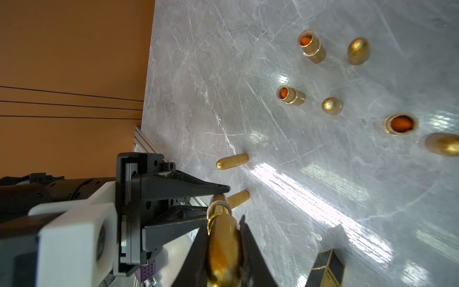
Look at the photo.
Ignoring sideways offset, the bullet-shaped gold cap seen at (230, 162) is ahead of the fingertips along the gripper's axis by 16 cm.
